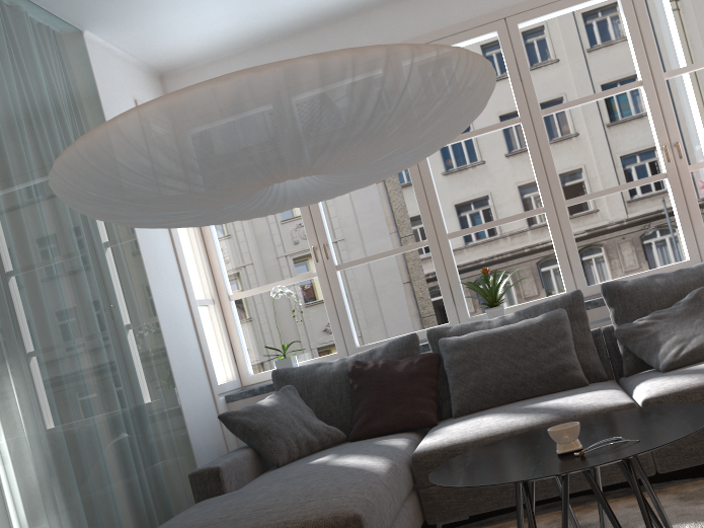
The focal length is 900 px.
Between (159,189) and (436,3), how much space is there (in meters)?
3.14

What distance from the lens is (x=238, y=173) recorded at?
257 cm

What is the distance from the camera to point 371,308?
62407 millimetres

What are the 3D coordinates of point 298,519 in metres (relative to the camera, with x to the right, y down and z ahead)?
(-0.17, 0.82, 2.82)

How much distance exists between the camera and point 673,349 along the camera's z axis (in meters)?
3.95

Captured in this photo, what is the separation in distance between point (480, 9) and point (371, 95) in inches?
120

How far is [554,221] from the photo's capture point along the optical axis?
5089mm

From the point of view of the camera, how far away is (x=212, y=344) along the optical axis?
3623 centimetres

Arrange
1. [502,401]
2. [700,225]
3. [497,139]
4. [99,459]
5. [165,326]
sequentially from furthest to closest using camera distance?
[497,139] > [700,225] > [165,326] > [502,401] > [99,459]

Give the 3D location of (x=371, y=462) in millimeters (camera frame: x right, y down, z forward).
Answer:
(77, 796, 3544)

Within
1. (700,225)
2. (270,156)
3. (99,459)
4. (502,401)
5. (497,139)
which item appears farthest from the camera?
(497,139)

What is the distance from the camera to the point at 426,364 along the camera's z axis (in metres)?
4.45

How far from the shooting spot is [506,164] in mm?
59681

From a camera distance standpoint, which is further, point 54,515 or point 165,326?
point 165,326

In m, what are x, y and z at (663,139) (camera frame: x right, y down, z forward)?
(1.73, -0.69, 4.99)

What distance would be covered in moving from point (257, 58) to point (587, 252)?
54.2 meters

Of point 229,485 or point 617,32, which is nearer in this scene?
point 229,485

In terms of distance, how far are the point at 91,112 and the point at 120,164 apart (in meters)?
2.17

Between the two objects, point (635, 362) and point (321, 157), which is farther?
point (635, 362)

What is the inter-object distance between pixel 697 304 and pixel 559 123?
55.9m

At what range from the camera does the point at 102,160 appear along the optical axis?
8.08 feet

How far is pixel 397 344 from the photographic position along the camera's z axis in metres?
4.66

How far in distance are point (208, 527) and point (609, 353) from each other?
7.74ft
